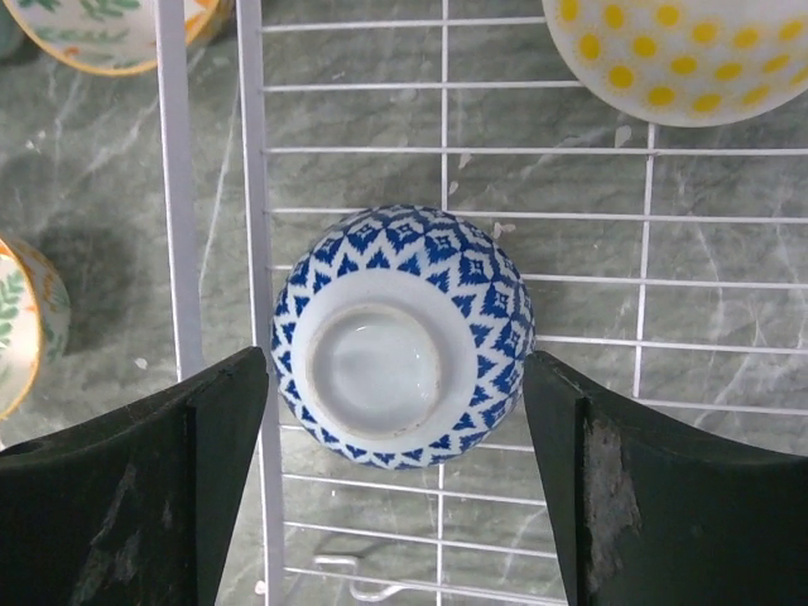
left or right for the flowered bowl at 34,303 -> left
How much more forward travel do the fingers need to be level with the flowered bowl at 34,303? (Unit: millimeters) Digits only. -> 72
